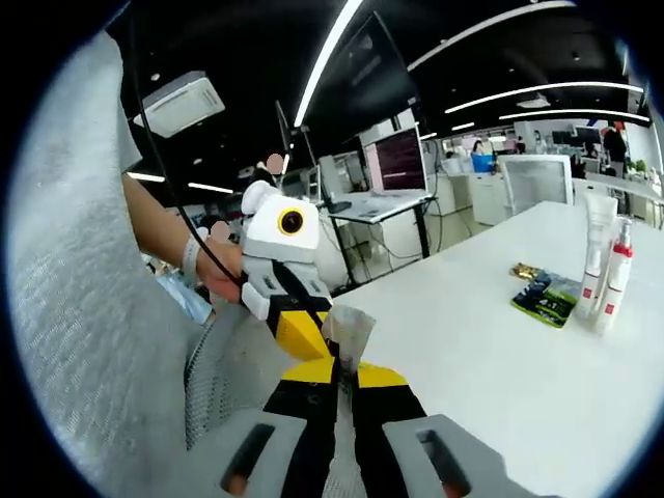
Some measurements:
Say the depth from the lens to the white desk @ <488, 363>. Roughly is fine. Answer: approximately 21 cm
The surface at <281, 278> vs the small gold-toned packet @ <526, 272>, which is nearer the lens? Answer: the surface at <281, 278>
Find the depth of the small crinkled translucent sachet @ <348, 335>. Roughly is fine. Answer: approximately 11 cm
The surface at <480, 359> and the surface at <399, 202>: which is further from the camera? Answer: the surface at <399, 202>
